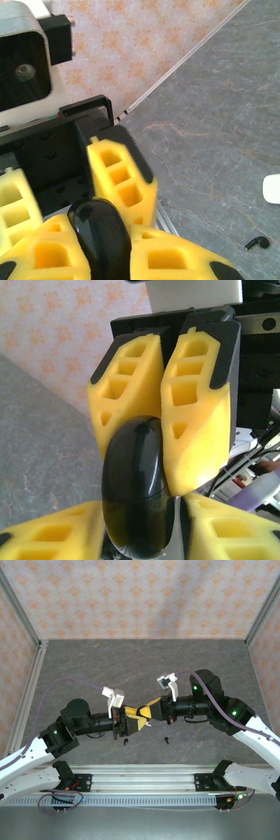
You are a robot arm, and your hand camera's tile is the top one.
offset from gripper axis to the black earbud @ (257, 243):
Right by 208 millimetres, down by 211 millimetres.
forward fingertip travel left to the black earbud @ (257, 243):
182 millimetres.
